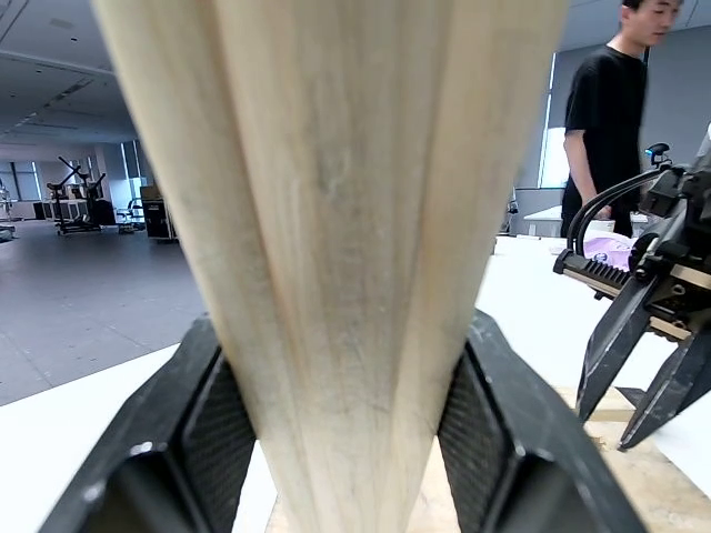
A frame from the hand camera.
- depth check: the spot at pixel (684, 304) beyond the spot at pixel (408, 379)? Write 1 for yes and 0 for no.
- 1
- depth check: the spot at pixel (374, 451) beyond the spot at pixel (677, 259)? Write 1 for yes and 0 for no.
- 0
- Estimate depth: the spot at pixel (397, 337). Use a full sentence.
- The spot at pixel (397, 337) lies at roughly 0.059 m from the camera.
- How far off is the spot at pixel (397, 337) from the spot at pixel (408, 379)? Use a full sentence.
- The spot at pixel (408, 379) and the spot at pixel (397, 337) sit about 0.011 m from each other.
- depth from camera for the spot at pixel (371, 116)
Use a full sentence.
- The depth at the spot at pixel (371, 116) is 0.042 m.
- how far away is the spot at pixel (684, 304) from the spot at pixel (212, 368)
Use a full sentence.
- The actual distance between the spot at pixel (212, 368) and the spot at pixel (684, 304) is close to 0.197 m.
